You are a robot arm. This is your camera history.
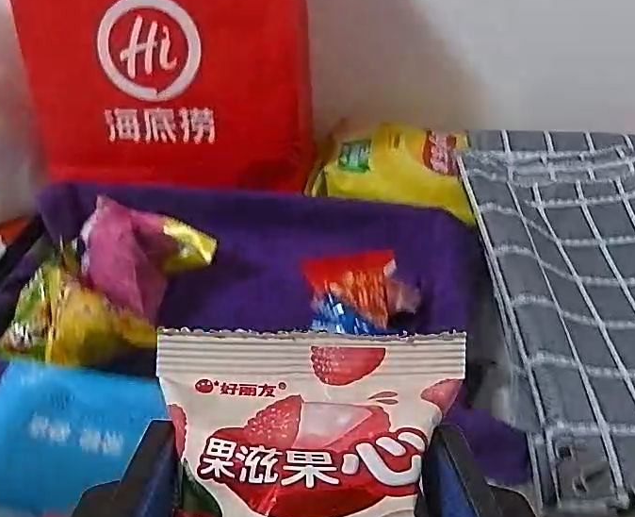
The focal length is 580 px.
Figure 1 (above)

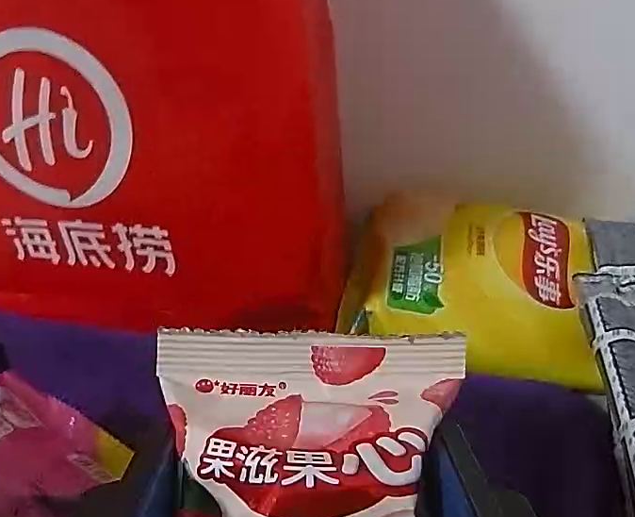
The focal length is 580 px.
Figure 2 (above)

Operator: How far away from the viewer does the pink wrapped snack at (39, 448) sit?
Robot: 0.204m
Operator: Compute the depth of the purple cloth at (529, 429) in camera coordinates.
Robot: 0.239m
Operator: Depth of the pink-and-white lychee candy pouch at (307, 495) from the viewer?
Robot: 0.097m
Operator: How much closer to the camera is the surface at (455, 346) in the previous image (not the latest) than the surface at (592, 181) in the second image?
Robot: 0.218m
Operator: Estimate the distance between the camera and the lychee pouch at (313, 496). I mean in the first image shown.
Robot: 0.096m
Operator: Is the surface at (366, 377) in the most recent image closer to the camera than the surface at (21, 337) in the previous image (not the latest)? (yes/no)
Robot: yes
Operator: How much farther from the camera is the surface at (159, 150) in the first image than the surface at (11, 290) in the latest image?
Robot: 0.163m
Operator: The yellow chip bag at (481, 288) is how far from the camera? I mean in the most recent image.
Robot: 0.285m
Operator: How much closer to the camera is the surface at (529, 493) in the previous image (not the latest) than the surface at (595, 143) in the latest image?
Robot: 0.045m
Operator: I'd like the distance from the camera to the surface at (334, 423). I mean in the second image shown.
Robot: 0.106m
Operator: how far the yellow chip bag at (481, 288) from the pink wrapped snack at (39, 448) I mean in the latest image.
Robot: 0.219m
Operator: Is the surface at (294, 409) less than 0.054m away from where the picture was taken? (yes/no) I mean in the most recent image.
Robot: no
